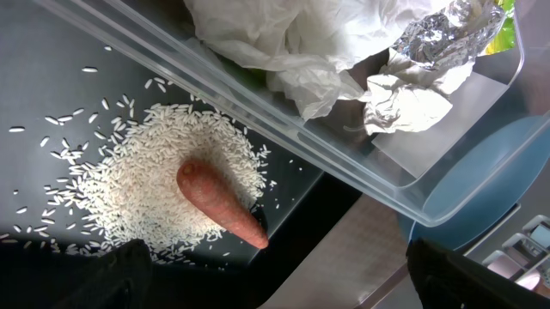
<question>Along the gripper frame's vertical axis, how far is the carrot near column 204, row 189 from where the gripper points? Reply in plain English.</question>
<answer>The TCP, moving up or down in the gripper frame to center on the carrot near column 204, row 189, needs to go 28 millimetres down.</answer>
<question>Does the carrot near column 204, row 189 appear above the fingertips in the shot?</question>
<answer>Yes.</answer>
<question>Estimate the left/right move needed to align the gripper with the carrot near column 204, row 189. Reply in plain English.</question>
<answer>Compared with the fingertips, the carrot near column 204, row 189 sits off to the side by 46 millimetres to the left.</answer>
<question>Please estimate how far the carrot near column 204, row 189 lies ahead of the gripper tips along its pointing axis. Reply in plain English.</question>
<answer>The forward distance from the fingertips along the tool axis to the carrot near column 204, row 189 is 82 millimetres.</answer>
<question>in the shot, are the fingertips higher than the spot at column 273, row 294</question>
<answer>Yes.</answer>
